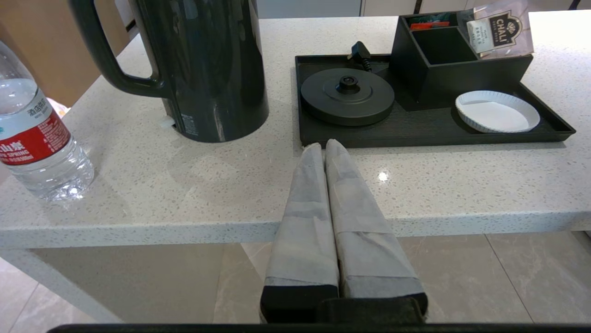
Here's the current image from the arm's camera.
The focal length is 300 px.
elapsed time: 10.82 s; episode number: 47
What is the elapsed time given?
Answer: 10.82 s
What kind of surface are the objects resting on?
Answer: A pale speckled countertop
What's the depth to the point at (498, 30)?
Answer: About 0.443 metres
depth from camera for the white coaster at (497, 111)
Answer: About 0.425 metres
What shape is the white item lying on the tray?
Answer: Round
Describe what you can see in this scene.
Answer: A gripper with two pale, fabric-like fingers reaches toward a light speckled counter. On the counter are a dark kettle with a handle, a clear plastic bottle with a red and white label, and a black tray. The tray carries a round black base, a black divided box holding some packets, and a small white dish-like item.
